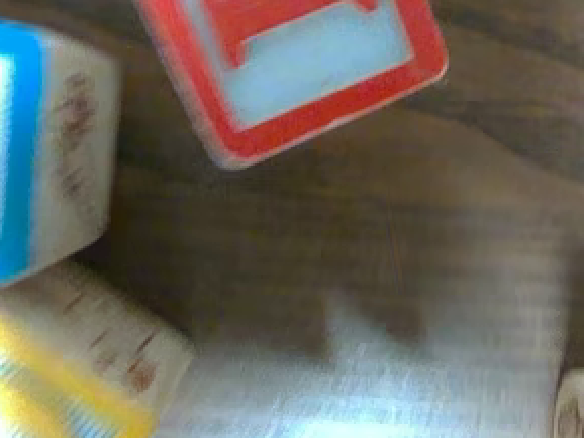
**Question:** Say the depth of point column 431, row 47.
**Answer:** 0.079 m.

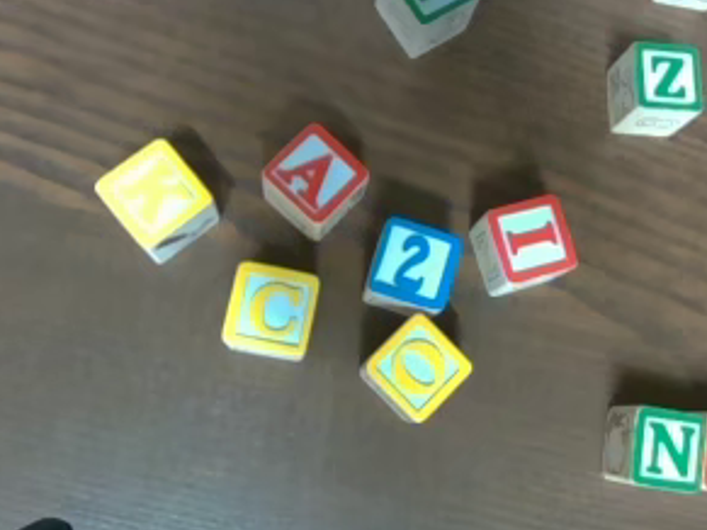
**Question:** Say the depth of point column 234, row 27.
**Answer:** 0.338 m.

